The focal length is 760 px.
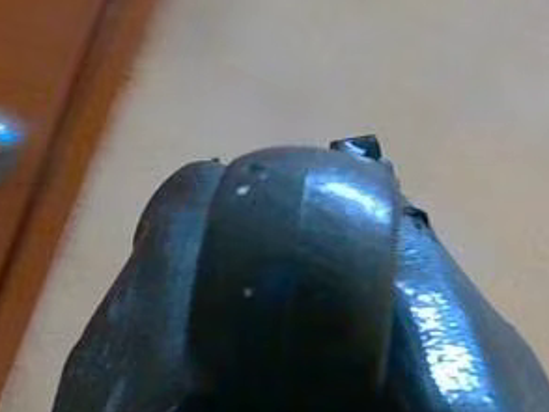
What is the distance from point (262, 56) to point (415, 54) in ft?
0.33

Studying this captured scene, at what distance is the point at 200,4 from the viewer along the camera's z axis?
1.684 ft

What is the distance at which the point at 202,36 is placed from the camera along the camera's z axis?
0.52 m

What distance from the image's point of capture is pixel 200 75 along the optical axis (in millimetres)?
519

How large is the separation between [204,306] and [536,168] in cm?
46.1

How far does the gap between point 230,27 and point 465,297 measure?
1.514ft

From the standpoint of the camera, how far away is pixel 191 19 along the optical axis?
51.6 cm

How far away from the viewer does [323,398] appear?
0.06m

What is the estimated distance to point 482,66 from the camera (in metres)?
0.49

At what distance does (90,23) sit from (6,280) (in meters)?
0.20

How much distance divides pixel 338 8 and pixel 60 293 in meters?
0.29

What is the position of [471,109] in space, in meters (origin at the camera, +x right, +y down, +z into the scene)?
(0.125, -0.063, 0.489)

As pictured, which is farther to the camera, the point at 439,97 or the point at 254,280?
the point at 439,97

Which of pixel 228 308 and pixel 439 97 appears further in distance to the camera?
pixel 439 97

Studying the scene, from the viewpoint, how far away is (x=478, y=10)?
483 mm

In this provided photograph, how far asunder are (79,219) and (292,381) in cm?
51.1

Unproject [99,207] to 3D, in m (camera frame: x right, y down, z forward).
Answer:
(-0.125, 0.001, 0.543)

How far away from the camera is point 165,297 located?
2.66 inches

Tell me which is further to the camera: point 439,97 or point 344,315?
point 439,97

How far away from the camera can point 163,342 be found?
2.55 inches

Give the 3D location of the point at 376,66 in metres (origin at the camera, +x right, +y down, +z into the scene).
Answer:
(0.066, -0.092, 0.495)
